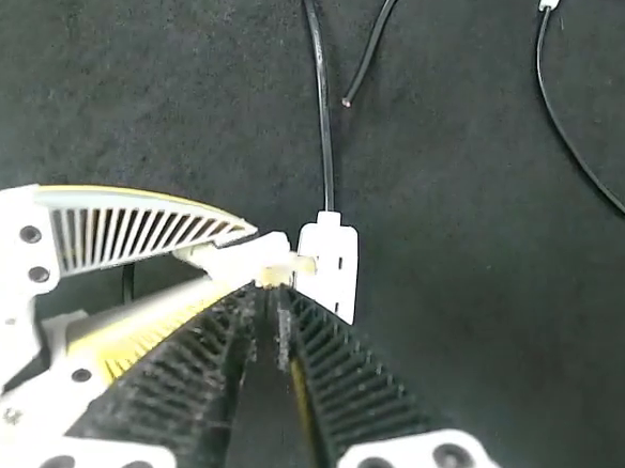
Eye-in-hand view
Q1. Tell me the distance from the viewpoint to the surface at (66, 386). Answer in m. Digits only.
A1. 0.136

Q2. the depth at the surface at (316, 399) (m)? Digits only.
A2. 0.091

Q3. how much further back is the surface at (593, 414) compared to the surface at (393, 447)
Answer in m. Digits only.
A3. 0.194

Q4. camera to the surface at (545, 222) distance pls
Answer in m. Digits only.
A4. 0.268

